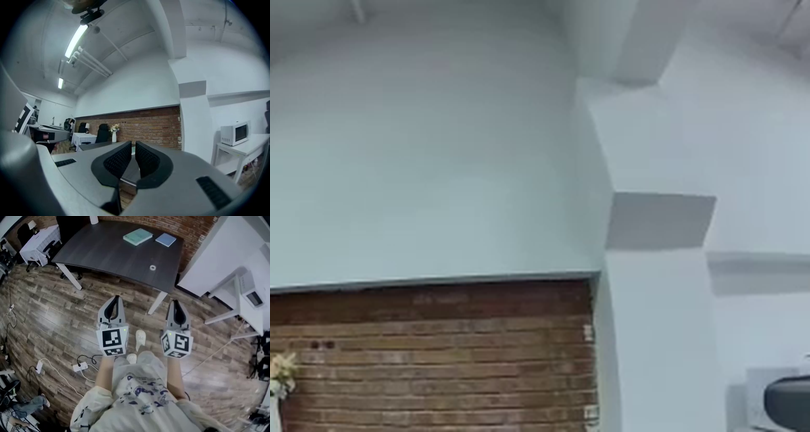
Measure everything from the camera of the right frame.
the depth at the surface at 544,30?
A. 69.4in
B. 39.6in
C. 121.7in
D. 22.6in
A
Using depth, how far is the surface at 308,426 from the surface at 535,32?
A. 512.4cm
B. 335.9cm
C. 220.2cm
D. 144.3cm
C
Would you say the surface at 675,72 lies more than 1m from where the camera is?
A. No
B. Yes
B
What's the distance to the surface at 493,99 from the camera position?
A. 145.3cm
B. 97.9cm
A
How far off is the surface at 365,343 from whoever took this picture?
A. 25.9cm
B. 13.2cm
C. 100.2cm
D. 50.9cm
C
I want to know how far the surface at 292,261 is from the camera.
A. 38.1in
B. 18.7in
A
